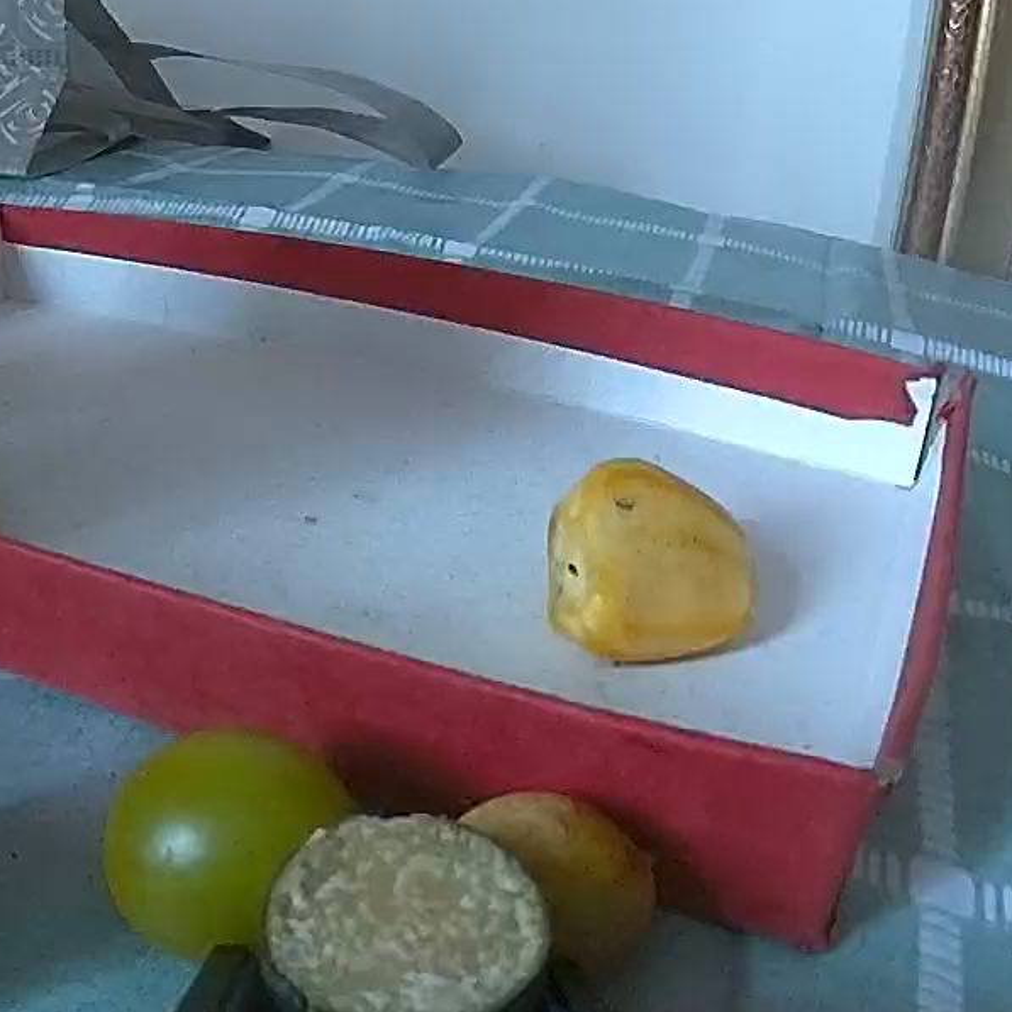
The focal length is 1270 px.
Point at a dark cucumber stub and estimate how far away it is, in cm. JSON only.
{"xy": [400, 931], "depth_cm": 13.2}
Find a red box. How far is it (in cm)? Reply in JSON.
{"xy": [278, 472], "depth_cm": 31.2}
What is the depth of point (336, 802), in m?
0.172
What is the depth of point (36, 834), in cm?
20.1
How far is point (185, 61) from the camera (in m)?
0.618
